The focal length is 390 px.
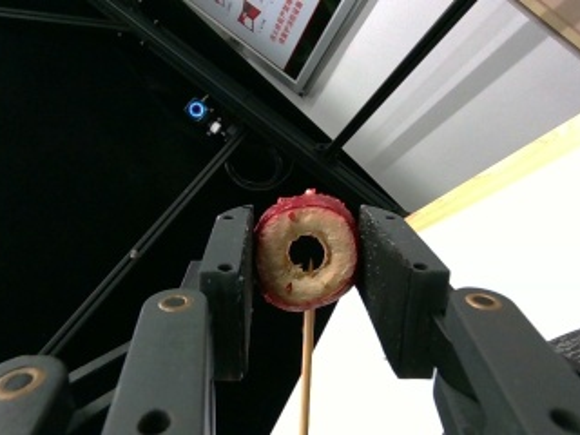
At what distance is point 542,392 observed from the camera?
0.051 metres

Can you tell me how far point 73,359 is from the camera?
3.540ft

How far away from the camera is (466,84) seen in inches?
53.26

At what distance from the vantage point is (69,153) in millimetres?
1253

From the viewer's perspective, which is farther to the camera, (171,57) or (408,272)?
(171,57)

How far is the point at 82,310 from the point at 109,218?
0.302 meters

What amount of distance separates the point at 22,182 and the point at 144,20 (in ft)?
2.341

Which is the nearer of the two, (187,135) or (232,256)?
(232,256)

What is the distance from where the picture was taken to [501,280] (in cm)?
30.7

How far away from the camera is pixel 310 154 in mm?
1462

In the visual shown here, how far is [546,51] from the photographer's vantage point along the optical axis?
1184 millimetres

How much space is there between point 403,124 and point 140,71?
3.382ft

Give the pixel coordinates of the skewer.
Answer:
[307,363]

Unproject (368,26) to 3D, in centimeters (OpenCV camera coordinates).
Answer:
(27.0, -65.6, 135.5)

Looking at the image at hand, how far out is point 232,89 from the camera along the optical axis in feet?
4.747

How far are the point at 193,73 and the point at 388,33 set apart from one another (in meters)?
0.700

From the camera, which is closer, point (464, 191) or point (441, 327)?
point (441, 327)

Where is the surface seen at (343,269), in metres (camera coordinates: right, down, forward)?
(0.014, 0.014, 0.105)
